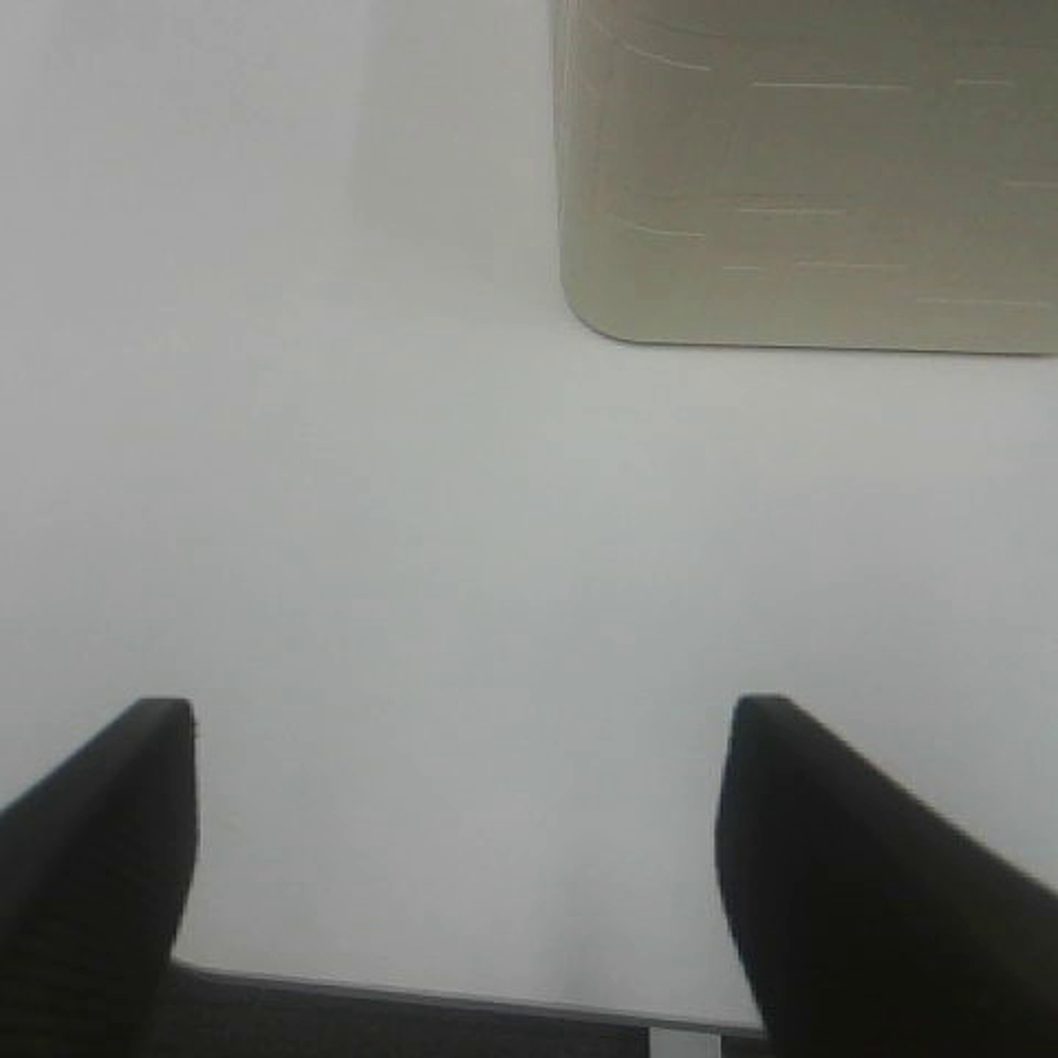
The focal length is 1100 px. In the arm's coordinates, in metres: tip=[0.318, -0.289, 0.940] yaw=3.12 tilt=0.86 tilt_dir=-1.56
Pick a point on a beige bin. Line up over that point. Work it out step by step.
Beige bin: at (851, 175)
Spot straight below the gripper: (461, 964)
Gap right in the image ≈ 0.118 m
Gap up in the image ≈ 0.213 m
Image right, in the arm's axes = (cos(yaw), sin(yaw)) = (cos(3.12), sin(3.12)) = (-1.000, 0.022)
Image up, in the arm's axes = (-sin(yaw), cos(yaw)) = (-0.022, -1.000)
Move = gap right · image right + gap up · image up = 0.118 · (-1.000, 0.022) + 0.213 · (-0.022, -1.000) = (-0.123, -0.210) m
New position = tip + move = (0.318, -0.289) + (-0.123, -0.210) = (0.195, -0.499) m
Length of the move = √((-0.123)² + (-0.210)²) = 0.243 m
Lined up before the move (within 0.02 m)? 0.243 ≥ 0.02, so no
